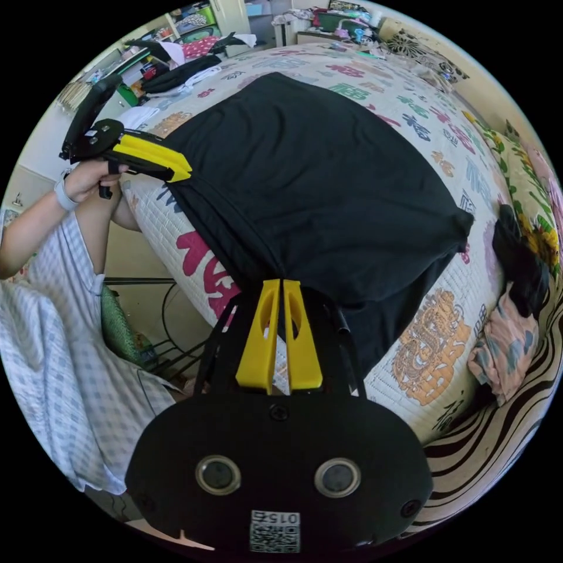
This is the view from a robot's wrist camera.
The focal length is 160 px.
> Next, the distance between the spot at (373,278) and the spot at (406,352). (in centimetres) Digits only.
12.8
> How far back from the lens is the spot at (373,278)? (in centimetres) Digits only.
17.2
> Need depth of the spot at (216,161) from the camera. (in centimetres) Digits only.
20.0
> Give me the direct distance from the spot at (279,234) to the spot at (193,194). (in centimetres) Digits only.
15.3
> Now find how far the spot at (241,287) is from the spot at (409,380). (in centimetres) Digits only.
28.3
